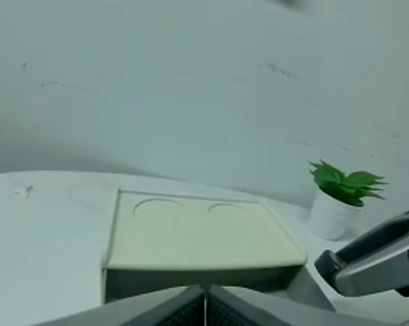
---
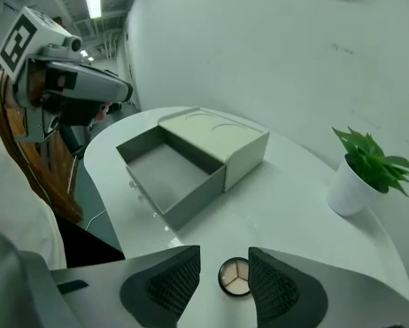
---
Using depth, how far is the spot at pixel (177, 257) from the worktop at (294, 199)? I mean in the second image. They're about 9.5 inches apart.
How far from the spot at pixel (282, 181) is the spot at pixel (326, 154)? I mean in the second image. Close to 8.2 inches.
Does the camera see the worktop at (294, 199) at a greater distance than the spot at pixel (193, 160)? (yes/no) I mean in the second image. no
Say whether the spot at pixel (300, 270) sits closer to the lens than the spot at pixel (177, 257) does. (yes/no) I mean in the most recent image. yes
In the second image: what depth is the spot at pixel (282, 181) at I'd estimate 10.3 inches.
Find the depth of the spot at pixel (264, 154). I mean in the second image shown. Somewhere near 13.3 inches.
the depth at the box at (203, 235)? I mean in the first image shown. Maybe 10.8 inches.
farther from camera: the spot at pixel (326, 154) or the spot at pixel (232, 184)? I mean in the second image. The spot at pixel (326, 154) is farther.
